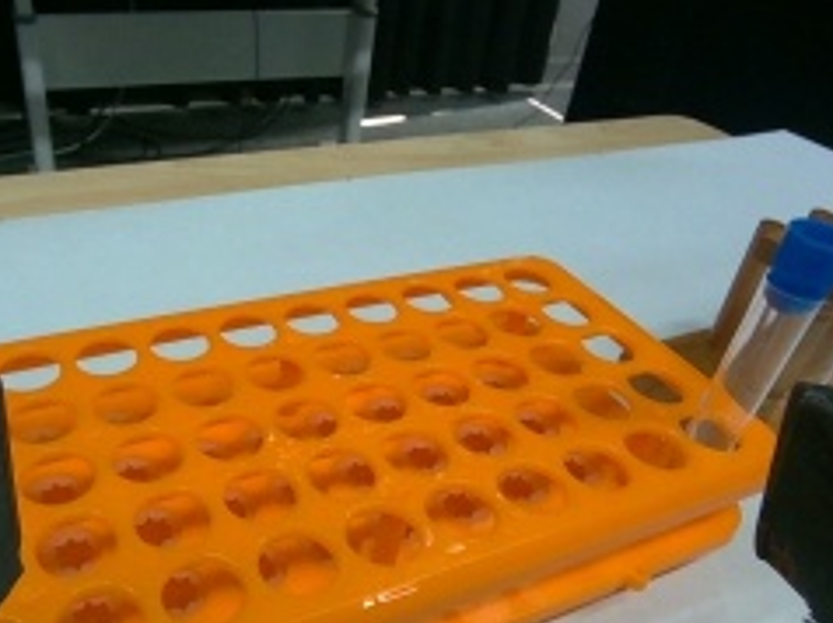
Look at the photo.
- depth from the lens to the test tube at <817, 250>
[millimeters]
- Approx. 176 mm.
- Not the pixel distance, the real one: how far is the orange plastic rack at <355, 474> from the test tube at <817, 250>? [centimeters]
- Approx. 12.3 cm.
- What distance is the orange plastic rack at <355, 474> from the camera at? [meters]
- Approx. 0.205 m.
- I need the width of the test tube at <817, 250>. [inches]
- Approx. 0.5 in.
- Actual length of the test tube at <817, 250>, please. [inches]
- Approx. 2.7 in.
